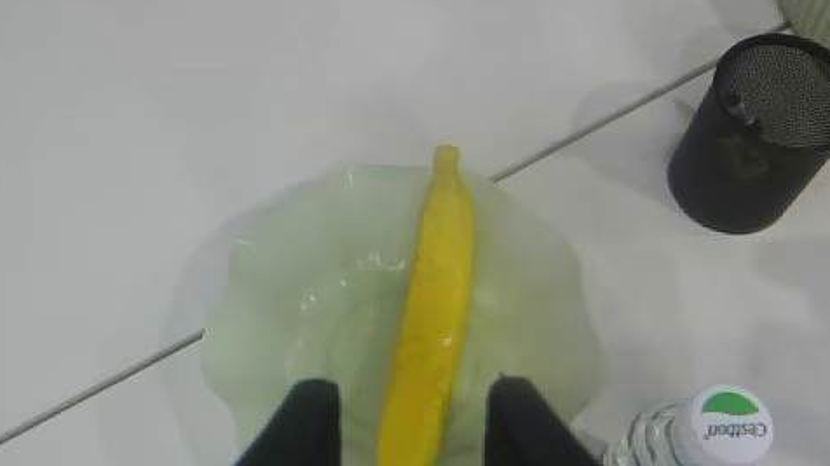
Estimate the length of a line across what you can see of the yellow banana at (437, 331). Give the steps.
Real span ≈ 3.7 cm
Edges: (402, 325), (463, 337)
Span in the image = √((463 - 402)² + (337 - 325)²) = 62 px
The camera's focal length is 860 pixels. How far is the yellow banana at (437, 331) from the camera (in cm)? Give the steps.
Distance from the camera = focal length × real span / span in the image = 860 × 3.7 / 62 = 51.3 cm
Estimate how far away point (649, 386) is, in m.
0.516
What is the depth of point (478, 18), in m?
0.650
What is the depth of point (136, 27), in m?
0.647
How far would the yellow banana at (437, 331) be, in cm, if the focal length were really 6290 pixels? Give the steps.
Distance from the camera = focal length × real span / span in the image = 6290 × 3.7 / 62 = 375.4 cm
